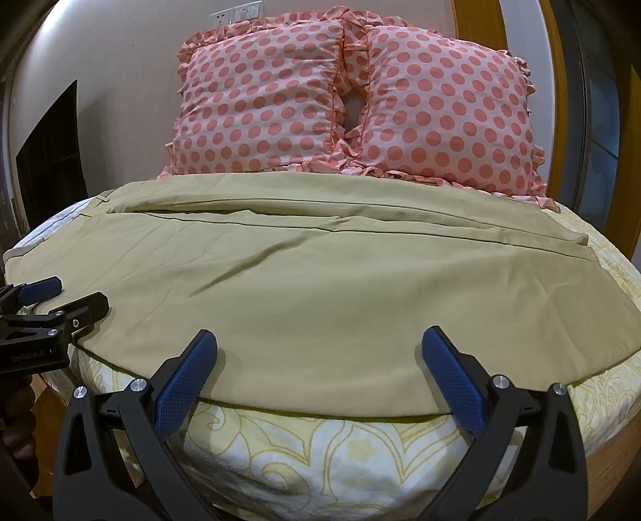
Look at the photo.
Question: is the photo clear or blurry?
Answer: it's mostly clear and well lit.

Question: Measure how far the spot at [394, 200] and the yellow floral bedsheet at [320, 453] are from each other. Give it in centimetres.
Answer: Approximately 25.0 cm.

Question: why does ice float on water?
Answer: ice is less dense than liquid water, so it floats.

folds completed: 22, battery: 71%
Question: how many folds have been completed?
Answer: 22 folds

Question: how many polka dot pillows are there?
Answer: there are two polka dot pillows.

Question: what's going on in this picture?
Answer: black grippers with blue pads are in front of a bed that has a beige cloth spread across it and pink polka dot pillows at the far end.

